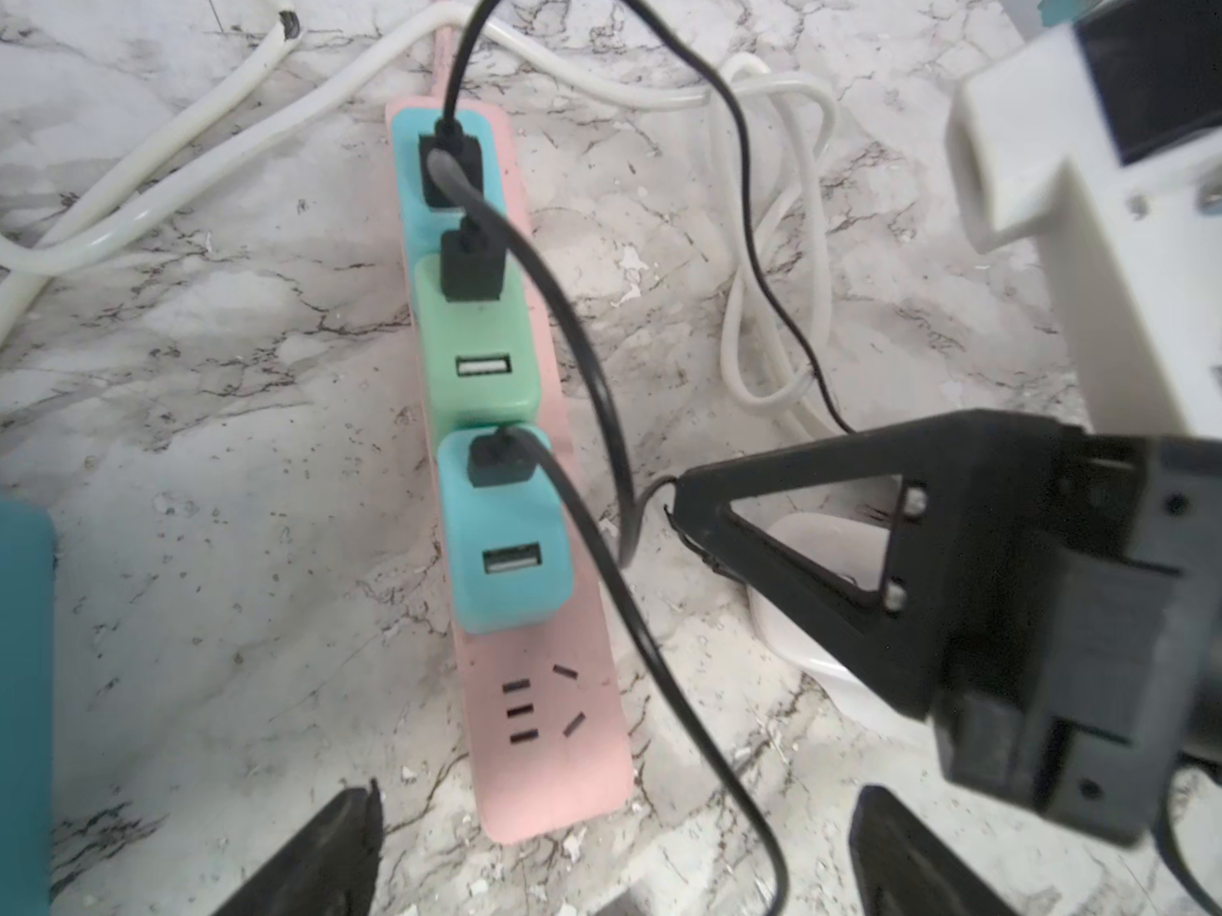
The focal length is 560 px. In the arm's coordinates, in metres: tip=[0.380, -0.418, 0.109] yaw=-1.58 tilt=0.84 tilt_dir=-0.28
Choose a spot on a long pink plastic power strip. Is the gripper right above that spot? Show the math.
Long pink plastic power strip: at (541, 761)
Spot straight below the gripper: (539, 767)
Error right in the picture ≈ 0.000 m
Error up in the picture ≈ 0.002 m
Picture right, in the arm's axes = (cos(yaw), sin(yaw)) = (cos(-1.58), sin(-1.58)) = (-0.009, -1.000)
Picture up, in the arm's axes = (-sin(yaw), cos(yaw)) = (1.000, -0.009)
Move = error right * picture right + error up * picture up = 0.000 * (-0.009, -1.000) + 0.002 * (1.000, -0.009) = (0.002, 0.000) m
Goal = tip + move = (0.380, -0.418) + (0.002, 0.000) = (0.382, -0.418) m
Length of the move = sqrt(0.002^2 + 0.000^2) = 0.002 m
Lined up (within 0.02 m)? 0.002 < 0.02, so yes
